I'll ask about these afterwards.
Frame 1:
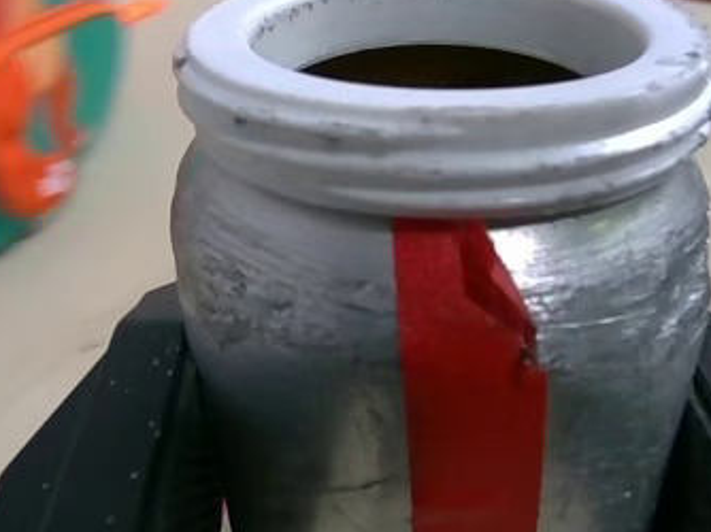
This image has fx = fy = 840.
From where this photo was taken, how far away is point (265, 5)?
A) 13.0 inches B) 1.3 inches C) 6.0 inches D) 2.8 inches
D)
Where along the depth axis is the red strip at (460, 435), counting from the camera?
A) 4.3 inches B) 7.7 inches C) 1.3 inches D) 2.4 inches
D)
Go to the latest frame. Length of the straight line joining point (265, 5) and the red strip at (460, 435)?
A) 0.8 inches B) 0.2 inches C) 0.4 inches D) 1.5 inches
D)
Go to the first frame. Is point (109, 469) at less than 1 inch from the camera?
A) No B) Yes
A)
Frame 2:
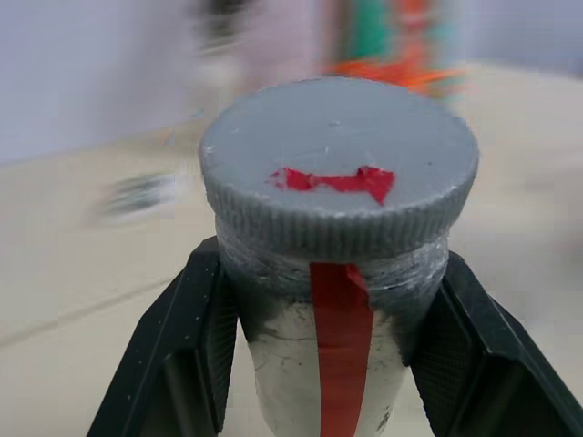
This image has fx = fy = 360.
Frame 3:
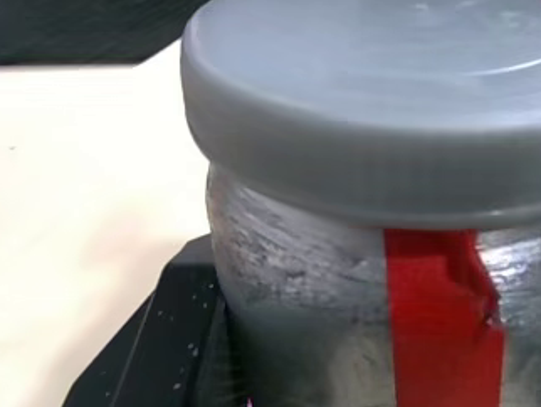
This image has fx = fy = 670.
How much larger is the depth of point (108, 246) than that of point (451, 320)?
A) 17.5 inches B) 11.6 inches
B)
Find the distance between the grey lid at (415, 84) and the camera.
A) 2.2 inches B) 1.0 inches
A)
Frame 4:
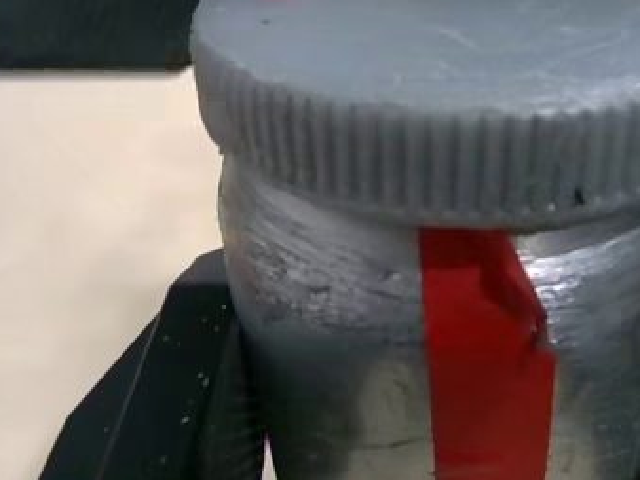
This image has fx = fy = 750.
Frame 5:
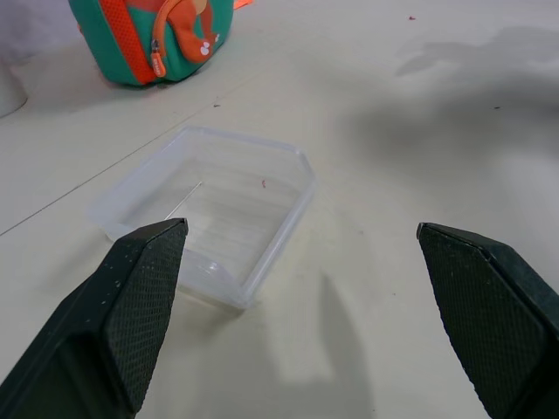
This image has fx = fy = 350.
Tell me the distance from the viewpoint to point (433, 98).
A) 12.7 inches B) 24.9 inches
A)
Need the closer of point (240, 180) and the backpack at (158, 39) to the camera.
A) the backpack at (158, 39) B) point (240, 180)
B)
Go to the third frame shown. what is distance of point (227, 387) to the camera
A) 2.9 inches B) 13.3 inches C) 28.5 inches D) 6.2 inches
A)
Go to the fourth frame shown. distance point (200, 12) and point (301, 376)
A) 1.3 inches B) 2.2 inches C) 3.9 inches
A)
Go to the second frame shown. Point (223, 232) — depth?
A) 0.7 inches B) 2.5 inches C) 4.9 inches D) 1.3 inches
B)
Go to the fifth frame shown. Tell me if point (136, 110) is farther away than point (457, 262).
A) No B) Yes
B)
